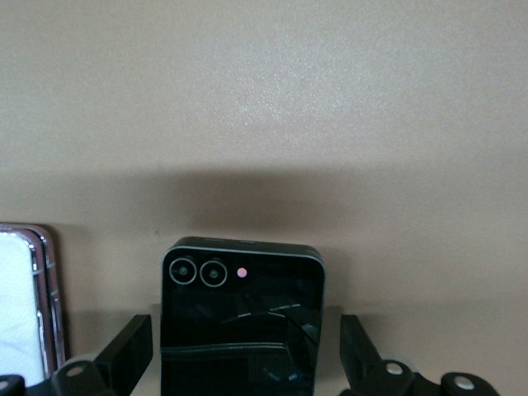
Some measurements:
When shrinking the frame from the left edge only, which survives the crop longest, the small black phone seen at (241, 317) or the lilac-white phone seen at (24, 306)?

the small black phone

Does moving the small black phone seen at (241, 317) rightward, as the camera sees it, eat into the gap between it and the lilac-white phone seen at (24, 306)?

no

